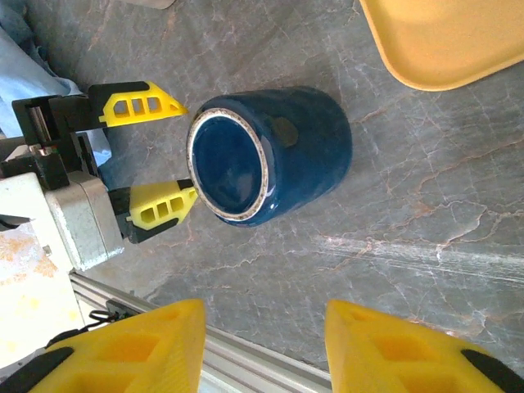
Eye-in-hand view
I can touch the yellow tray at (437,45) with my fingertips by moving 3.8 inches right, 2.7 inches up and 5.1 inches forward.
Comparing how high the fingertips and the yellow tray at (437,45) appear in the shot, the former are lower.
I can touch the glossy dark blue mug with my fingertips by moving 0.0 inches right, 0.7 inches up and 3.8 inches forward.
